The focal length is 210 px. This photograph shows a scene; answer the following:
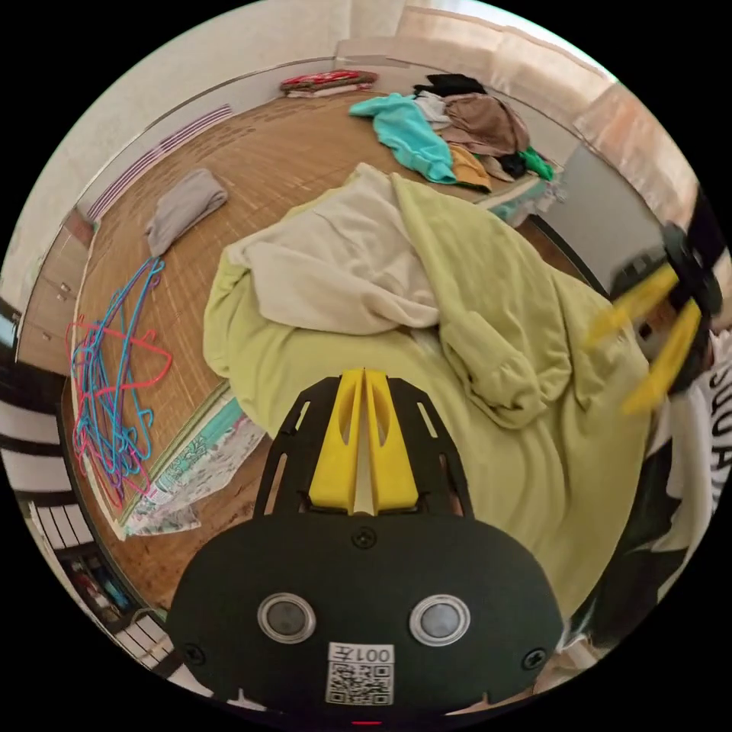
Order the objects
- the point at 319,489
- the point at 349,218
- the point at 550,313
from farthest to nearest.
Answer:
the point at 349,218 > the point at 550,313 > the point at 319,489

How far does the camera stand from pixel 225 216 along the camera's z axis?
33.1 centimetres

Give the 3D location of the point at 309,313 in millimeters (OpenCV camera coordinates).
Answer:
(-67, -66, 232)

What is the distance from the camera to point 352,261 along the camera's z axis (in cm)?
26.9

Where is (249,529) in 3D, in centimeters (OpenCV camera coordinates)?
(-3.4, 4.4, 4.5)

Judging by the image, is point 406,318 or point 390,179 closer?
point 406,318

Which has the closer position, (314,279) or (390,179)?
(314,279)

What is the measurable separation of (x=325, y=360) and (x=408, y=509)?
19.3cm

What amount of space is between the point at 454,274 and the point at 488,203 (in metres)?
0.323

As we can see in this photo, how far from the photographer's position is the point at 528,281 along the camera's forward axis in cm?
22.7

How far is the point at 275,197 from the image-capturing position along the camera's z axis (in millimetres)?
341

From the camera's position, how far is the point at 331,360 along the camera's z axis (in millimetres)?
234

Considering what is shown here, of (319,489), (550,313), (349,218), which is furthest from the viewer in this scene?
(349,218)

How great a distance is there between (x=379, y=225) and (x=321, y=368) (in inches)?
9.03

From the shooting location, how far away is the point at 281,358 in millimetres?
240

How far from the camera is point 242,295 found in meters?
0.256

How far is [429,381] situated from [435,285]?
0.396ft

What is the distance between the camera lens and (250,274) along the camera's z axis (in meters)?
0.260

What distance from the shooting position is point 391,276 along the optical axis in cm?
25.8

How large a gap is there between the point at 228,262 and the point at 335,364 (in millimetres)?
215

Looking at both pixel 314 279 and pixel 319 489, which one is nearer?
pixel 319 489

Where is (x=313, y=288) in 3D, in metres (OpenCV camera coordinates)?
(-0.062, -0.093, 0.225)

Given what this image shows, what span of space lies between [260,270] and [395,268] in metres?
0.169
